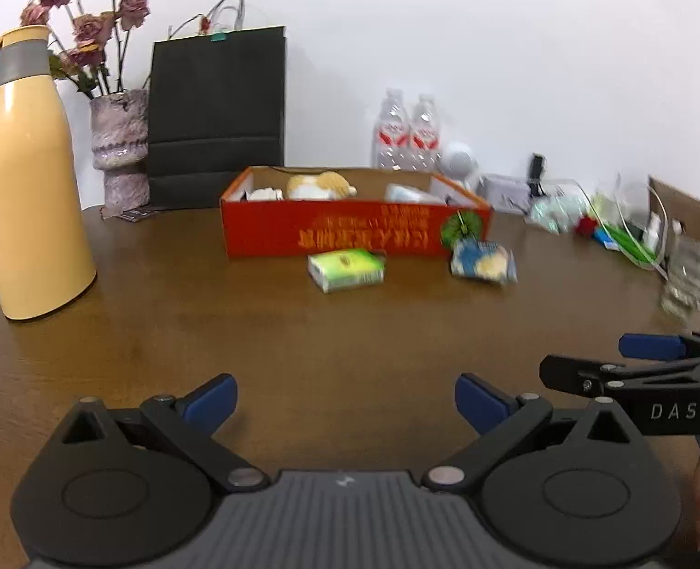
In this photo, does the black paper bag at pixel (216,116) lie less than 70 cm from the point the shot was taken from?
yes
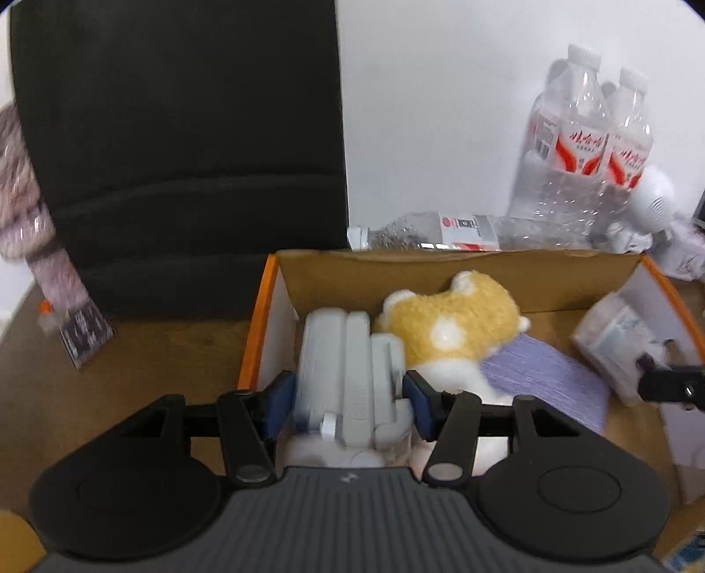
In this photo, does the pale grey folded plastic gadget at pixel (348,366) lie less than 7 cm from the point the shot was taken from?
no
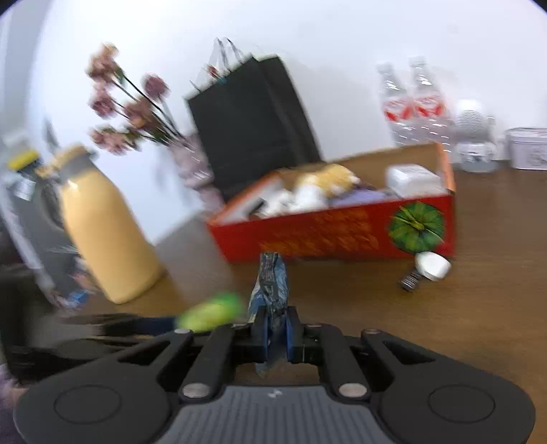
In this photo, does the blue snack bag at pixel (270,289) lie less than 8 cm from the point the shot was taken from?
no
